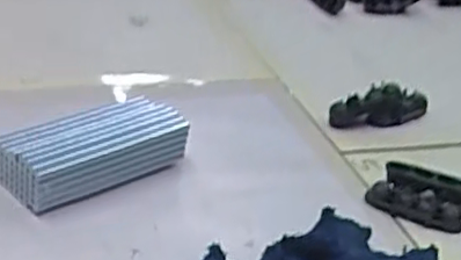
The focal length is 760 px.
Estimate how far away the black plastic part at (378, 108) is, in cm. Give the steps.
Opposite edges: (329, 108), (428, 103)
Actual size ~ 7.8 cm
Apparent size = sqrt((428 - 329)**2 + (108 - 103)**2) = 99 px
Distance = focal length * actual size / apparent size = 760 * 7.8 / 99 = 59.9 cm
